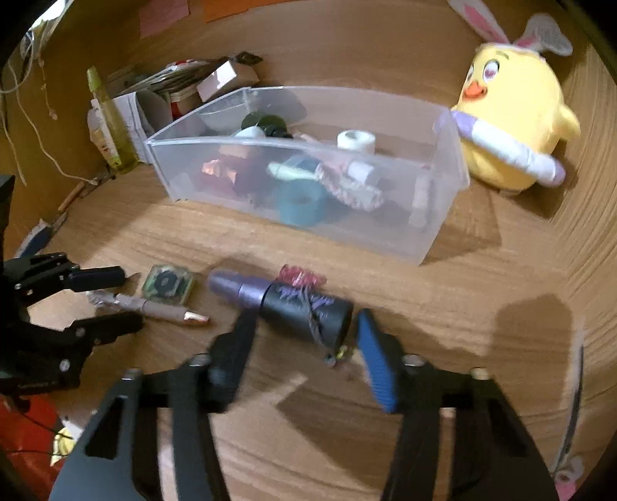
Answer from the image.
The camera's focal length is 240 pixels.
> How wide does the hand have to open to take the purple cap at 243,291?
1.8 cm
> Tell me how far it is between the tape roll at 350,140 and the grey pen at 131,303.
24.6 cm
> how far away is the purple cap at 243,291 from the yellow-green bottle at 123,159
38.2 cm
